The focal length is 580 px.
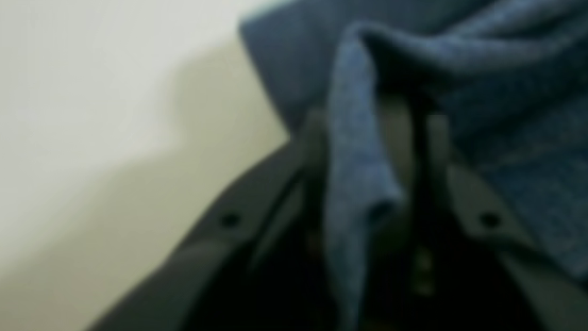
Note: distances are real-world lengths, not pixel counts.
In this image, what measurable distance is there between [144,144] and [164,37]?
0.119ft

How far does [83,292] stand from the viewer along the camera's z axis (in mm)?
222

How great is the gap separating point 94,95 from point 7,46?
0.118 feet

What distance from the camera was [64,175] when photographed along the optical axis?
0.214 meters

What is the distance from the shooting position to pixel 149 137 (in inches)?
7.89

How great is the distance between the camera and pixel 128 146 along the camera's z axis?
204 mm

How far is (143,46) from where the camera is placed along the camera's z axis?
0.195 m

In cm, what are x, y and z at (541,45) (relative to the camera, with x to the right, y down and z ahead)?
(5.6, -2.7, 12.5)

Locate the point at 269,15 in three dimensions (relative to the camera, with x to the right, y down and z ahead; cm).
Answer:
(-0.7, -4.4, 17.4)

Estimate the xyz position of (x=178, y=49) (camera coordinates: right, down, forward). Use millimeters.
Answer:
(-36, -37, 190)

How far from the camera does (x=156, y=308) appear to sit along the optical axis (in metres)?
0.072

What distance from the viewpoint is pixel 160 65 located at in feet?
0.636

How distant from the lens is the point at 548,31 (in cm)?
12.6

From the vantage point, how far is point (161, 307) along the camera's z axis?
0.071 meters

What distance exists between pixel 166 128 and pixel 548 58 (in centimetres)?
12.3
